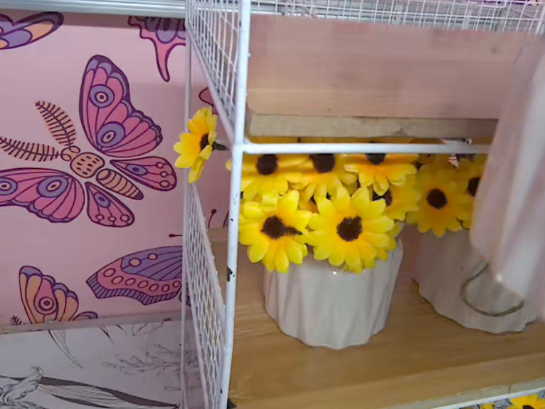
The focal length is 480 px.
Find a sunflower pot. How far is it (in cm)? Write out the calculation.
Position in the image: (328, 304)
Opposite edges: (266, 311), (392, 293)
Size in pixels = √((392 − 266)² + (311 − 293)²) = 127 px
True size ≈ 8.4 cm
Depth = focal length × true size ÷ size in pixels = 480 × 8.4 ÷ 127 = 31.7 cm
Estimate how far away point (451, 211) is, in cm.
26.7
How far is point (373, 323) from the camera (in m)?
0.314
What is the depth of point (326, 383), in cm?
28.9
